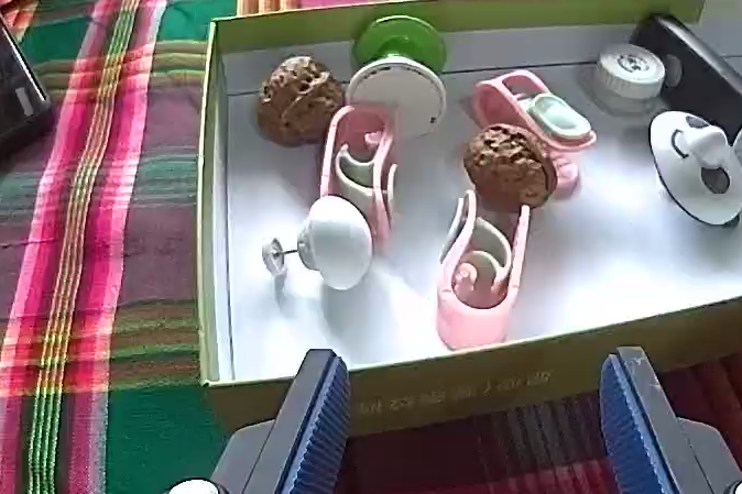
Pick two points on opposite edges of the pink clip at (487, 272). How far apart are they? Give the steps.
Physical size ≈ 2.3 cm
Edges: (439, 265), (520, 278)
Size in the image = √((520 − 439)² + (278 − 265)²) = 82 px
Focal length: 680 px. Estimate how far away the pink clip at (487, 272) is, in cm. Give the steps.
Depth = focal length × physical size ÷ size in the image = 680 × 2.3 ÷ 82 = 19.1 cm
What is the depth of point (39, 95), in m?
0.231
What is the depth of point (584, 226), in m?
0.221
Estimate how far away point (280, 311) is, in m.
0.186
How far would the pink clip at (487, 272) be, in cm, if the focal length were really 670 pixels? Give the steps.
Depth = focal length × physical size ÷ size in the image = 670 × 2.3 ÷ 82 = 18.8 cm
